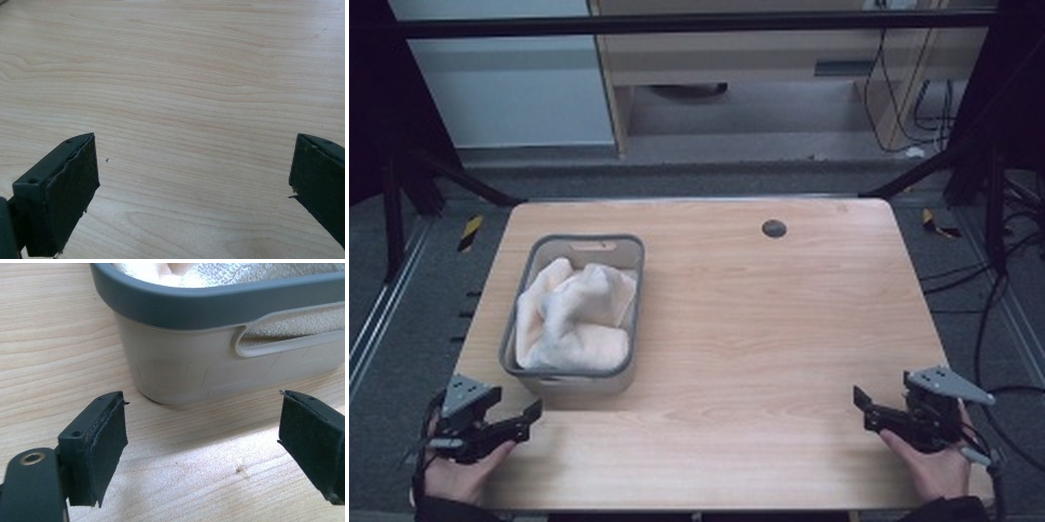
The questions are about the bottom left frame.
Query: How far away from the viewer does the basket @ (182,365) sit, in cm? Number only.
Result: 11.4
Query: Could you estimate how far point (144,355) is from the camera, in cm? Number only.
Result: 11.2
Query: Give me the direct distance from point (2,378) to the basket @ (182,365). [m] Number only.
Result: 0.133
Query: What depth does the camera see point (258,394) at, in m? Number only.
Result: 0.166
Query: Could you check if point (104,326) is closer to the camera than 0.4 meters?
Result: Yes
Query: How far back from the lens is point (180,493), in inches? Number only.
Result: 5.0
